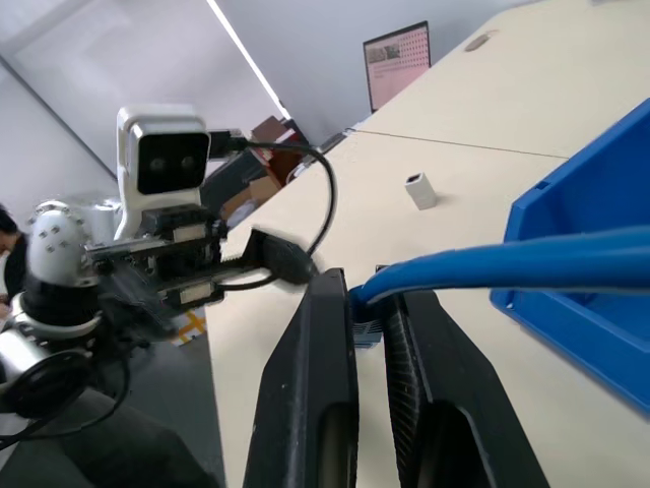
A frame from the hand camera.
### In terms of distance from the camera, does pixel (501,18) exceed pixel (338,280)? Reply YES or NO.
YES.

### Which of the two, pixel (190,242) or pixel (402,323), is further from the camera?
pixel (190,242)

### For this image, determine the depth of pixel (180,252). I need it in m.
0.222

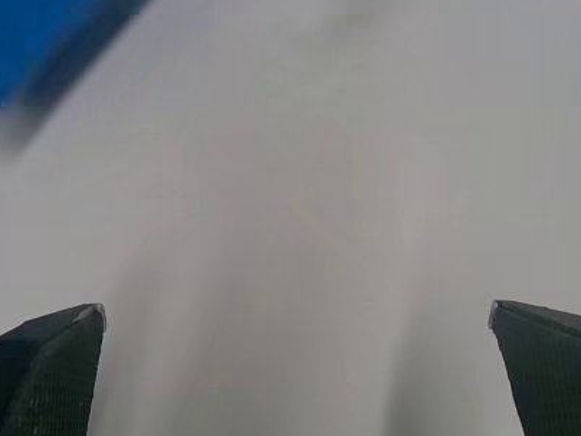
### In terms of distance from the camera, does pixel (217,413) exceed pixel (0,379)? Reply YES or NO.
YES.

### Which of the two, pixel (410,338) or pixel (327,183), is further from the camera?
pixel (327,183)

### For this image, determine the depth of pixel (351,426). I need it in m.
0.133

